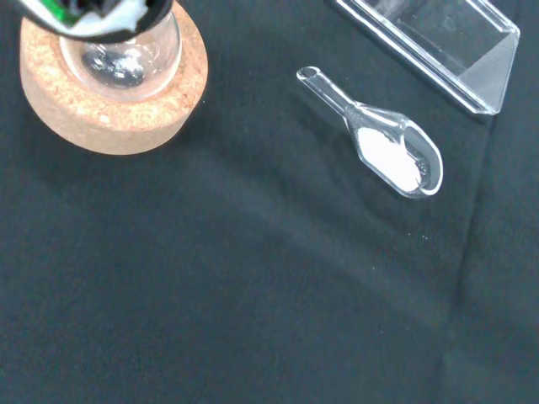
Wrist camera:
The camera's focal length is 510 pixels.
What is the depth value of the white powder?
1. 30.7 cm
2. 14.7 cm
1
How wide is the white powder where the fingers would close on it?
1.9 cm
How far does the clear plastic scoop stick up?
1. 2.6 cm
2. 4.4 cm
1
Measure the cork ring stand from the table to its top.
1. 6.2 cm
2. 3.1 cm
2
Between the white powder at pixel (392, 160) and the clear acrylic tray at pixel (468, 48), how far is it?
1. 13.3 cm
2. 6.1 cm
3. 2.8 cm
1
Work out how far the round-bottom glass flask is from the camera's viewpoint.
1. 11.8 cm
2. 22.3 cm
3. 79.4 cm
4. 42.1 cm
2
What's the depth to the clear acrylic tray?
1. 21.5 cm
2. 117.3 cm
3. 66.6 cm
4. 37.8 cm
4
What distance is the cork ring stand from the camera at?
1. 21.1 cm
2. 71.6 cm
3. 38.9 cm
1
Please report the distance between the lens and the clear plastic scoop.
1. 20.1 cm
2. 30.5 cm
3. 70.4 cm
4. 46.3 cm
2
